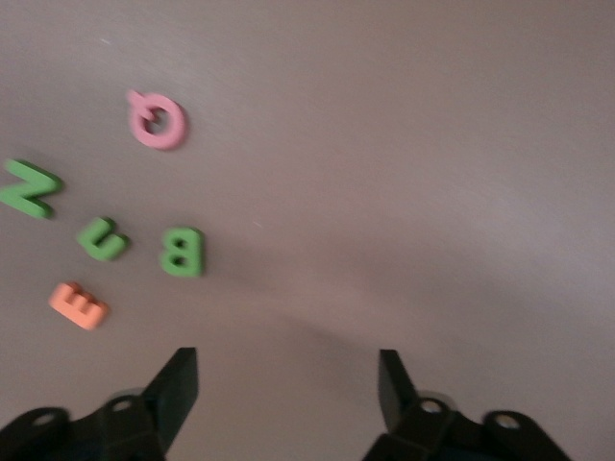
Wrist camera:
What move in the plane normal to the approach direction makes the tool tip face the curved green letter at pixel (x=104, y=239) head-on, in centimeters? Answer in a sentence.
=> The gripper is lined up with the curved green letter at pixel (x=104, y=239) once it moves 12.9 centimetres left and 5.1 centimetres up.
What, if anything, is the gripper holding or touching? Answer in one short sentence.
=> The gripper isn't holding anything, as its jaws are open and empty.
How far must you still advance to be level with the curved green letter at pixel (x=104, y=239), in centimeters? Answer in a sentence.
=> Measured along the approach axis, the fingertips are short of the curved green letter at pixel (x=104, y=239) by 9.0 centimetres.
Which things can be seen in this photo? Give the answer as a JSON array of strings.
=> ["pink letter", "green letters", "orange letter", "black gripper jaws", "plain greyish surface"]
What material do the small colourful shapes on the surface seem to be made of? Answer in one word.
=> Plastic
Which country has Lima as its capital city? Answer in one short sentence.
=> Lima is the capital of Peru.
